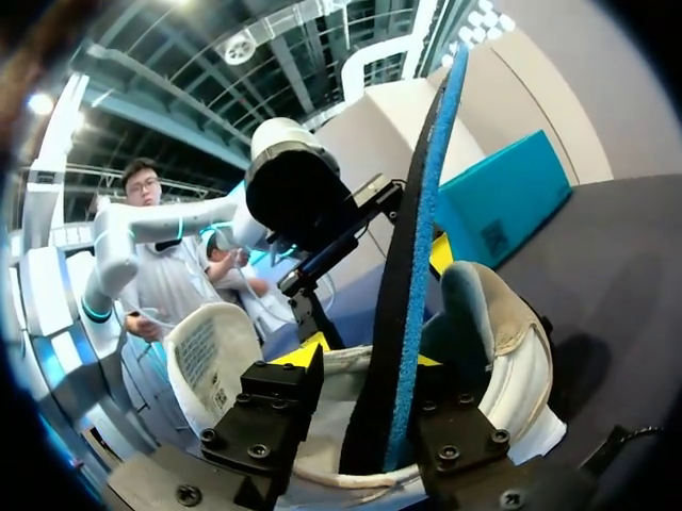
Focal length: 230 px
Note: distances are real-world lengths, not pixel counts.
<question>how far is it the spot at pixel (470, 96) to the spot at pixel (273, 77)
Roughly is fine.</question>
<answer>about 16 feet</answer>
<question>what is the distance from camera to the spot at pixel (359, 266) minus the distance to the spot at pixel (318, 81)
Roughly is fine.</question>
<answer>about -9 feet</answer>
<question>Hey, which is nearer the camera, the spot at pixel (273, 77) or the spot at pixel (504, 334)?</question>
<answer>the spot at pixel (504, 334)</answer>
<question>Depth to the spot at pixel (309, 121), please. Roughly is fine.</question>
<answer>about 19 feet</answer>
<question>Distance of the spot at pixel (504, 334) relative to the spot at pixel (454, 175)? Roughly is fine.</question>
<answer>about 6 feet</answer>
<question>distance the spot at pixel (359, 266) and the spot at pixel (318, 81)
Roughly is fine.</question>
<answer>about 19 feet</answer>
